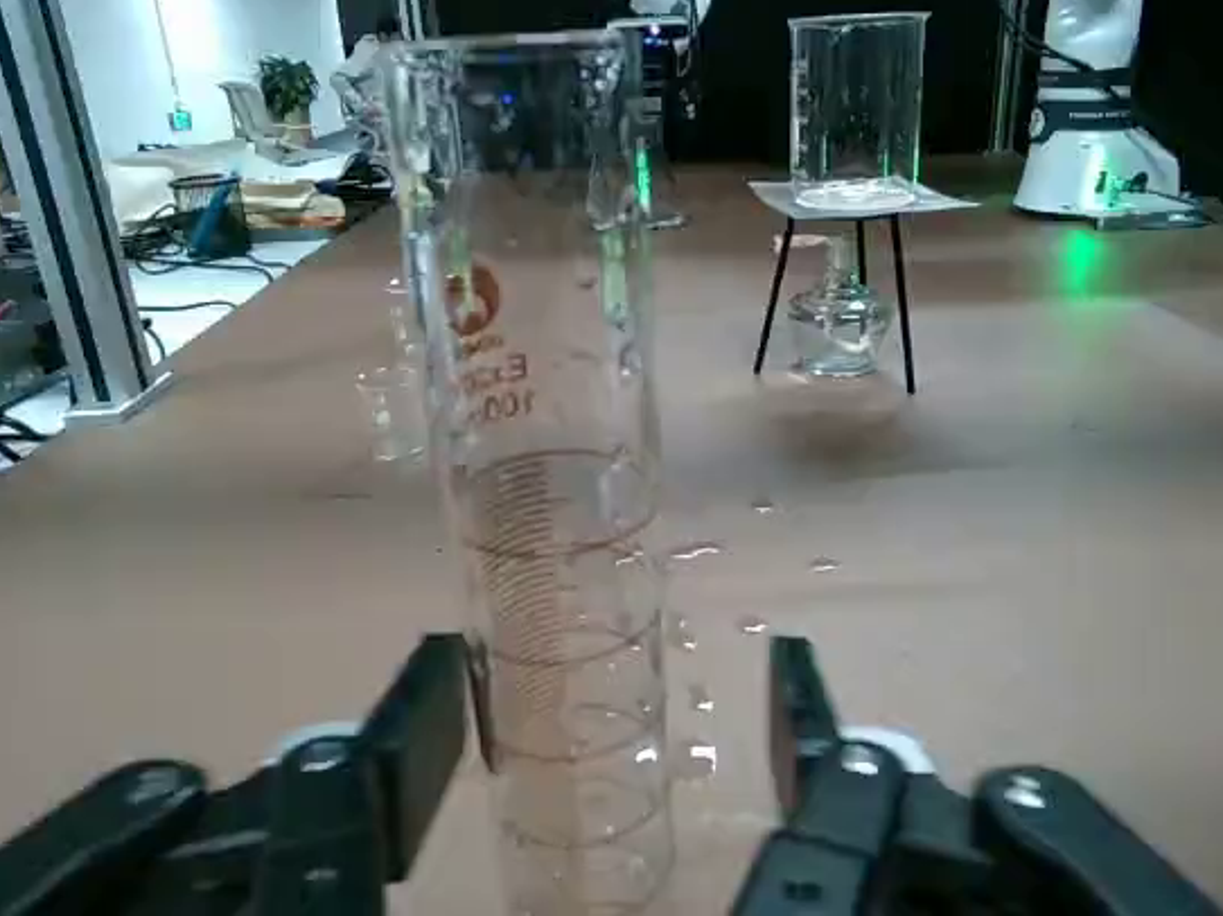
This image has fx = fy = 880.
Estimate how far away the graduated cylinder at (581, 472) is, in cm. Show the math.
Real size ≈ 3.1 cm
Edge pixels: (442, 484), (658, 466)
Apparent size = sqrt((658 - 442)^2 + (484 - 466)^2) = 217 px
Distance = focal length * real size / apparent size = 880 * 3.1 / 217 = 12.6 cm
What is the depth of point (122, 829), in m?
0.092
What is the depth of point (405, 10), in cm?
158.0
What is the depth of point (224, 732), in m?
0.330
